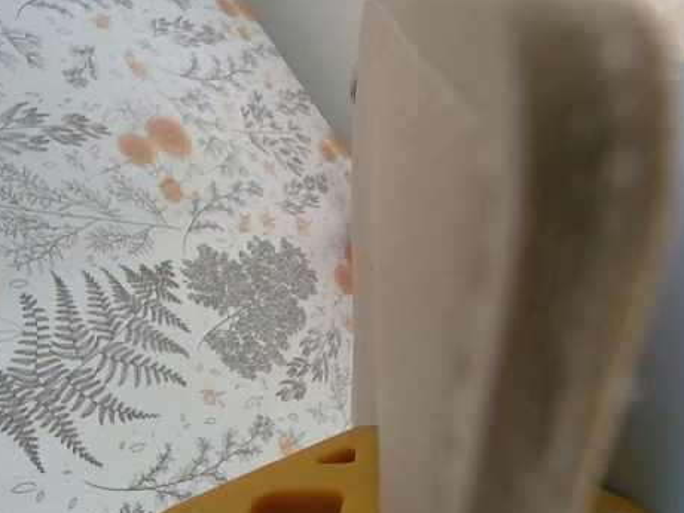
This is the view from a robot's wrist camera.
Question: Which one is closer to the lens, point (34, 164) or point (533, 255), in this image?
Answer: point (533, 255)

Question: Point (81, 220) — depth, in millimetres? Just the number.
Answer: 378

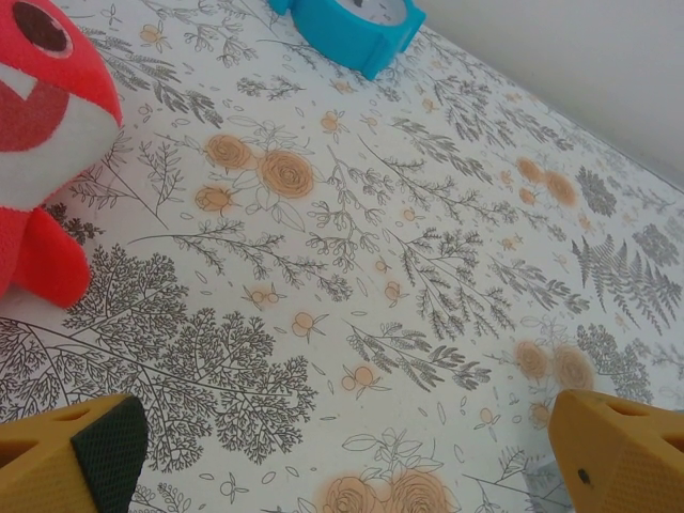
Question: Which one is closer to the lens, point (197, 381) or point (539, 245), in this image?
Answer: point (197, 381)

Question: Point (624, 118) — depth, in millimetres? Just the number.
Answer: 544

